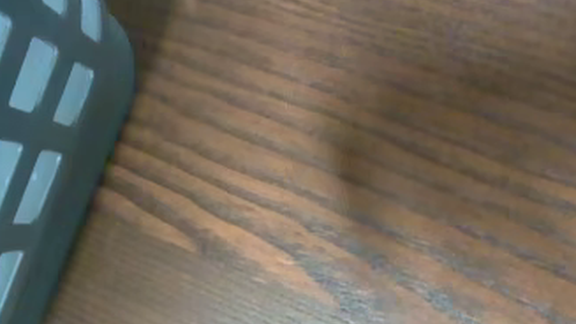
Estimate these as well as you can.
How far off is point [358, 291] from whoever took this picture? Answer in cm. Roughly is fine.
21 centimeters
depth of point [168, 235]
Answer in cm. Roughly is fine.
23 centimeters
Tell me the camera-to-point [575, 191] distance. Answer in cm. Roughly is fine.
20 centimeters
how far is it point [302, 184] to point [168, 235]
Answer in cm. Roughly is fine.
6 centimeters
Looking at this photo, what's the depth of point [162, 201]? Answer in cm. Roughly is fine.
23 centimeters
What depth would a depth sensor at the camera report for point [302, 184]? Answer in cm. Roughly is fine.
22 centimeters
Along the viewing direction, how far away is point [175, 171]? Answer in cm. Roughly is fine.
23 centimeters
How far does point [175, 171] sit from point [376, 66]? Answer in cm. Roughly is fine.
9 centimeters
